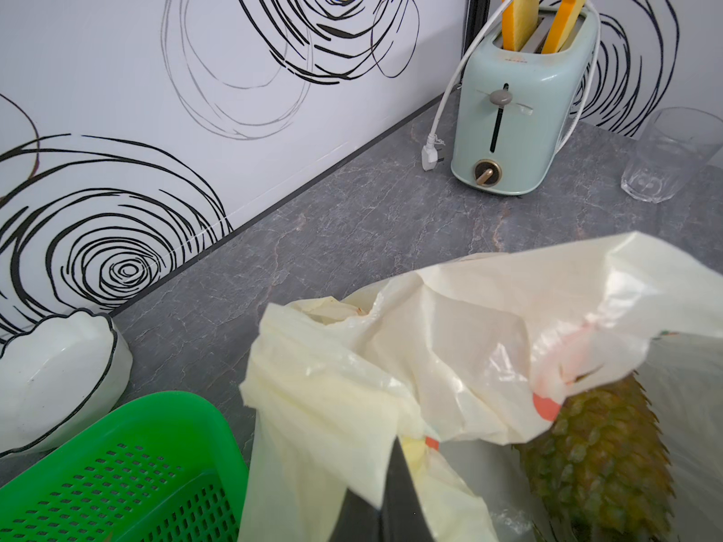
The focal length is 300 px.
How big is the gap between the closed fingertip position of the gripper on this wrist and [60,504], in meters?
0.28

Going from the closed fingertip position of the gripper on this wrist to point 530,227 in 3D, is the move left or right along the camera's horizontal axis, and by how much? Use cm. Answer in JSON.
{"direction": "right", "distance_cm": 23.2}

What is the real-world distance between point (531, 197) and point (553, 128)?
0.10 m

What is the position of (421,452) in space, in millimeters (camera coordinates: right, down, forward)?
(17, 47, 81)

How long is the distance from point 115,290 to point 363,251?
0.35 meters

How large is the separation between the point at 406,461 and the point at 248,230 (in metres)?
0.45

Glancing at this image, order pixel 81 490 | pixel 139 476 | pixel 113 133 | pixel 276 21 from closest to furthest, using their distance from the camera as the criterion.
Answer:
pixel 81 490 → pixel 139 476 → pixel 113 133 → pixel 276 21

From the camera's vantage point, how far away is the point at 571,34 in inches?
14.64

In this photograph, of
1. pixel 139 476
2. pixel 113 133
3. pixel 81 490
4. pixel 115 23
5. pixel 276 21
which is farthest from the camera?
pixel 276 21

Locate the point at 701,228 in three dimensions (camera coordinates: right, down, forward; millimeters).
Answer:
(452, -53, 378)

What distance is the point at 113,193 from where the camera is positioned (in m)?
0.39

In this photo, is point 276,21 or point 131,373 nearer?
point 131,373

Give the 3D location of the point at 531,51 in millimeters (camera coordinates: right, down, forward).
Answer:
(211, -254, 365)

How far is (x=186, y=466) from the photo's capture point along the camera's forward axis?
27.4cm

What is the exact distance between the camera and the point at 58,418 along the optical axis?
32.9cm

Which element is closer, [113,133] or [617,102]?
[113,133]

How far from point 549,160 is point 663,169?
0.486 ft

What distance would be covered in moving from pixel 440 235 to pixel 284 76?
0.32 m

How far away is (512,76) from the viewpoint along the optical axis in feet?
1.10

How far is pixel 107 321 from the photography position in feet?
1.15

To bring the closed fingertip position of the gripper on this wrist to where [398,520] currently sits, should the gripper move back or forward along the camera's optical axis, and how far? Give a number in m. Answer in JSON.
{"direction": "back", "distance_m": 0.035}

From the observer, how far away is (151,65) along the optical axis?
1.159ft

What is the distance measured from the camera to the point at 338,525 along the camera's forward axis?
59 millimetres

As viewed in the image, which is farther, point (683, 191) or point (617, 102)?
point (617, 102)

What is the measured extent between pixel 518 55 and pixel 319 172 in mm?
351

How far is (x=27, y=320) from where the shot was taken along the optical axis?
38.9 centimetres

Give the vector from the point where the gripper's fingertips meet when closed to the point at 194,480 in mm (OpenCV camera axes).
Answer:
(-156, 127, 188)
